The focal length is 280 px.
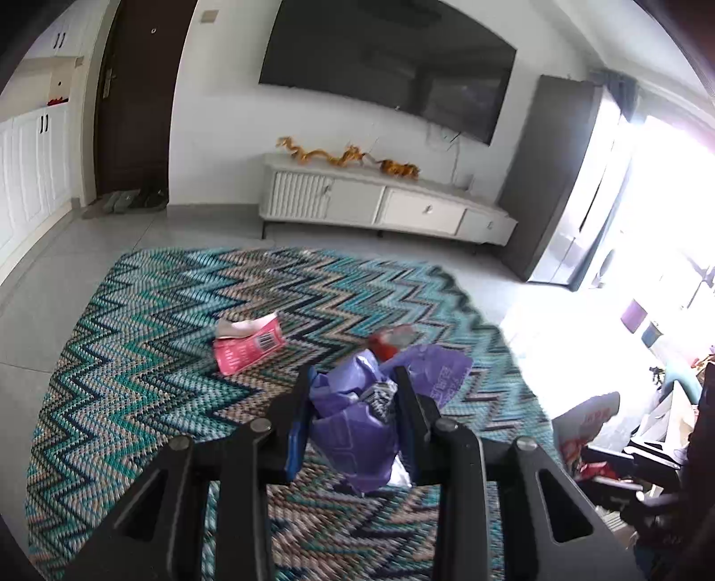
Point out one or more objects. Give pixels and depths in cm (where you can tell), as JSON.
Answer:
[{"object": "wall TV", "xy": [384, 67], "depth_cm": 112.1}, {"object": "white TV cabinet", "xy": [384, 206], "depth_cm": 148.0}, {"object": "pink box", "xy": [248, 344], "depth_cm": 24.9}, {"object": "crumpled purple plastic bag", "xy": [358, 429], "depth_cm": 8.8}, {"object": "zigzag rug", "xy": [148, 358], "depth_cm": 21.9}, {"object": "dark door", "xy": [134, 98]}]

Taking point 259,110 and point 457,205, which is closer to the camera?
point 259,110

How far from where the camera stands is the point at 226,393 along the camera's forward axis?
8.71 inches

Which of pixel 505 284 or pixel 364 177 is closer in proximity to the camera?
pixel 364 177

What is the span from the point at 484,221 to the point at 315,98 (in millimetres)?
1379

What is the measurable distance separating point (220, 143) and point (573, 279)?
10.319 ft

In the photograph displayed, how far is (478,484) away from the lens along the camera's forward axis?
0.05m

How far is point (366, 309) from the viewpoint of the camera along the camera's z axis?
0.36m

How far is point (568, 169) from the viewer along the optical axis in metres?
1.33

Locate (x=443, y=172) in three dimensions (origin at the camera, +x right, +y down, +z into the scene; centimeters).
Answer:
(64.0, -91.9, 174.3)

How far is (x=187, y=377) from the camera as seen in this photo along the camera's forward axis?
220 millimetres

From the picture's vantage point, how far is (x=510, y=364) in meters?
0.33

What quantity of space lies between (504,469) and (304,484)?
16.9 centimetres

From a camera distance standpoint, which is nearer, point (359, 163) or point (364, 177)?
point (364, 177)

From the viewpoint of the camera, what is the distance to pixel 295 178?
4.033 feet

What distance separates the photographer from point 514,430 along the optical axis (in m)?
0.25

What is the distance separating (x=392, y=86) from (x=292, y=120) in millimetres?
614

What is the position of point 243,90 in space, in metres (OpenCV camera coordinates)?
(-0.589, -1.122, 1.055)
